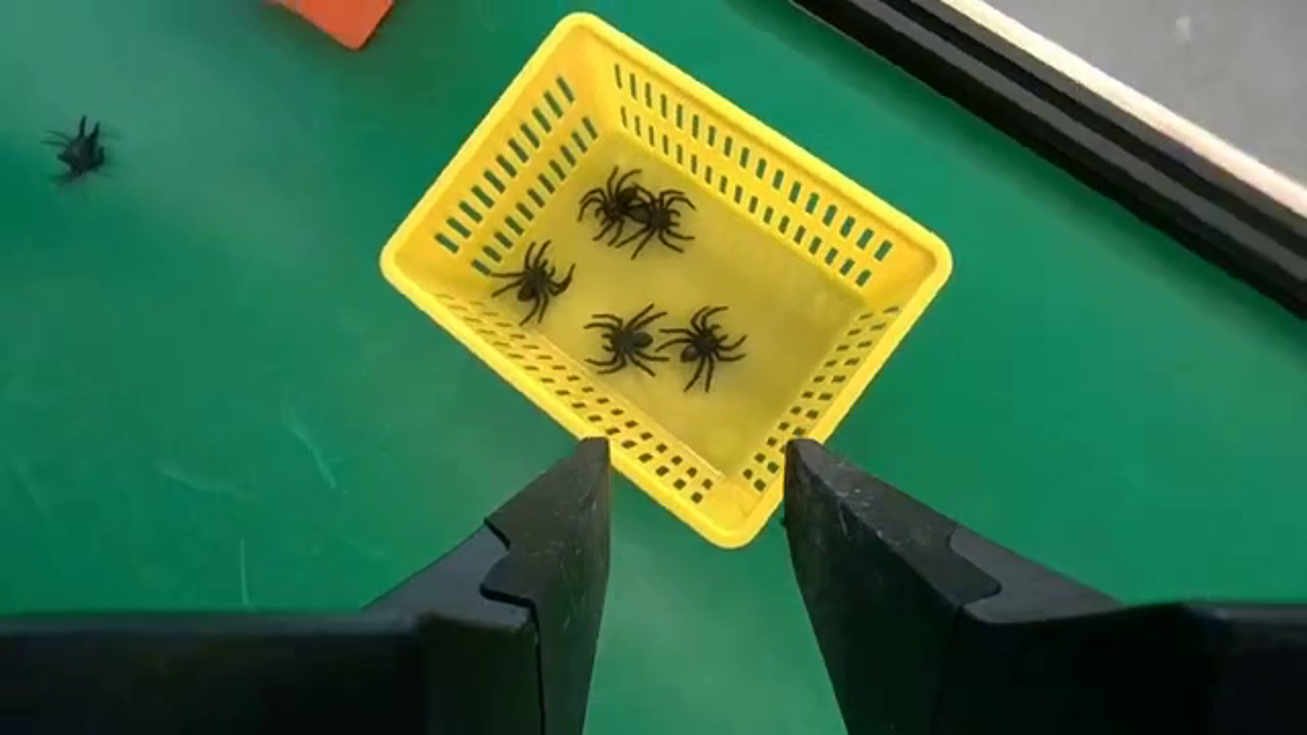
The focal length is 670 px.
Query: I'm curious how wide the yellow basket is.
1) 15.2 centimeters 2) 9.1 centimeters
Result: 1
